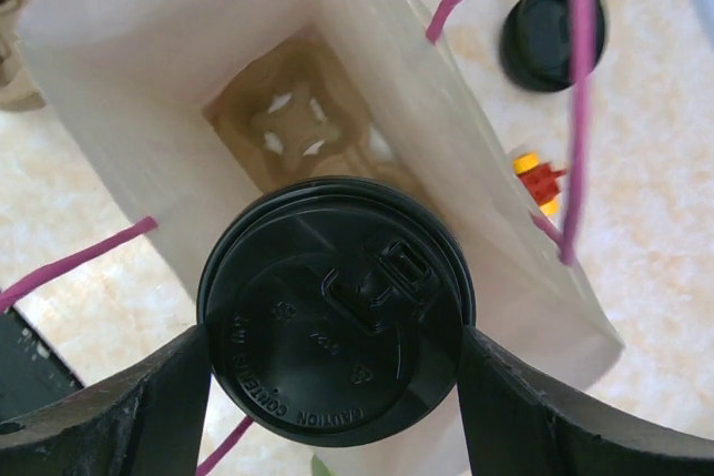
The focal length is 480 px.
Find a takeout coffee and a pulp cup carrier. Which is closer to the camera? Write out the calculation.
Takeout coffee: pixel (336, 312), depth ≈ 14.1 cm
Pulp cup carrier: pixel (288, 117), depth ≈ 39.4 cm
Compare the depths: 14.1 < 39.4
Answer: takeout coffee
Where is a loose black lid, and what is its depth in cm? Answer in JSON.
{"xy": [550, 38], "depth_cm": 42.8}
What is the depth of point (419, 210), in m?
0.141
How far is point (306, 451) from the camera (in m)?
0.451
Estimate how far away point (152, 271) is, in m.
0.406
